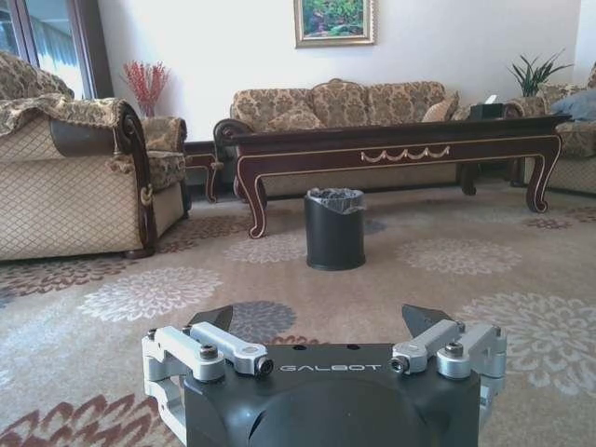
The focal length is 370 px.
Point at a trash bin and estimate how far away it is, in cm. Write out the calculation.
Position in the image: (333, 211)
Edges: (334, 189), (335, 269)
Apparent span = sqrt((335 - 334)^2 + (269 - 189)^2) = 80 px
Actual span: about 29.3 cm
Depth = focal length * actual span / apparent span = 370 * 29.3 / 80 = 135.5 cm
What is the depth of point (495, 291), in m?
1.065
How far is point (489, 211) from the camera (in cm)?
209.1
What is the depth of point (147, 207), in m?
1.614
